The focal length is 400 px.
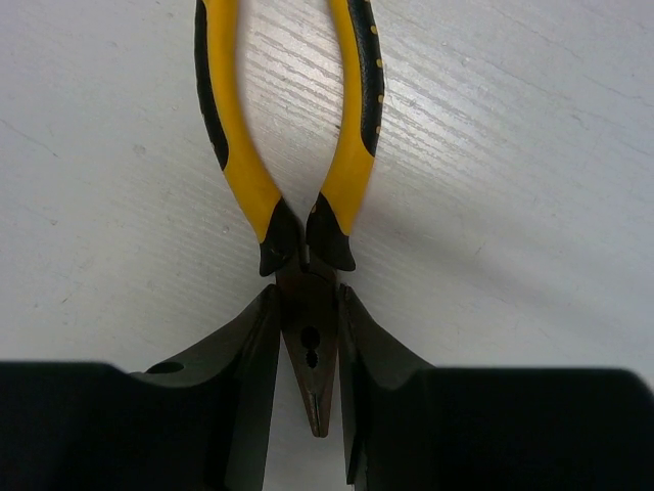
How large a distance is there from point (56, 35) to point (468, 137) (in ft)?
0.467

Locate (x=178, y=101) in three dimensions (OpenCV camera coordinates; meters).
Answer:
(-0.051, -0.051, 0.136)

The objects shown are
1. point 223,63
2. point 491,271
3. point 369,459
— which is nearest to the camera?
point 369,459

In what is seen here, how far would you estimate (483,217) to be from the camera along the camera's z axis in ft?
0.466

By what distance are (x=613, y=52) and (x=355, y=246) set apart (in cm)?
10.6

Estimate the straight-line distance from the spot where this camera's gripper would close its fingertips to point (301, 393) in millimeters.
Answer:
37

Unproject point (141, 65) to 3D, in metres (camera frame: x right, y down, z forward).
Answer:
(-0.063, -0.062, 0.133)

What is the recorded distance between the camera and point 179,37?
0.131 meters

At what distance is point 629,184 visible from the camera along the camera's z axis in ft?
0.454

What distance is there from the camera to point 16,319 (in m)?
0.155

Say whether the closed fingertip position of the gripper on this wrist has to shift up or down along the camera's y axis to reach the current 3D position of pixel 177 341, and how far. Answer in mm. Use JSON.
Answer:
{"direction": "down", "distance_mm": 18}

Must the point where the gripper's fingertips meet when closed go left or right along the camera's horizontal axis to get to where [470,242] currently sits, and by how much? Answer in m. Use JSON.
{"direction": "right", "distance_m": 0.058}

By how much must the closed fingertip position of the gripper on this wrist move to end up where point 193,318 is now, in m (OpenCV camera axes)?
(-0.045, 0.009, 0.004)

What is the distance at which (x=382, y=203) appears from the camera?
0.142 m

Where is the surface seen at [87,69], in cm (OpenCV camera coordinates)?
(-8.1, -6.2, 13.4)

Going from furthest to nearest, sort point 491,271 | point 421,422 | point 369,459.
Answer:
point 491,271 → point 369,459 → point 421,422

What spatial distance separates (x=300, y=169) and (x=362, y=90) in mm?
33

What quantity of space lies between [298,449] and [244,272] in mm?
78

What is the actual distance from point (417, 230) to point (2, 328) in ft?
0.543

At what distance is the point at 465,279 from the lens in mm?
147

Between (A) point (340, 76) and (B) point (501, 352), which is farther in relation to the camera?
(B) point (501, 352)

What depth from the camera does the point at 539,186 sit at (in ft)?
0.457

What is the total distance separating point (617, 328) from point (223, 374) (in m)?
0.152

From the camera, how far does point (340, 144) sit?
131 millimetres

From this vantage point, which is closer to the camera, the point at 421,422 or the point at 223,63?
the point at 421,422

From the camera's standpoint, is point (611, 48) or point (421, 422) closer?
point (421, 422)

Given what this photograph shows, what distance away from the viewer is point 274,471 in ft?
0.551
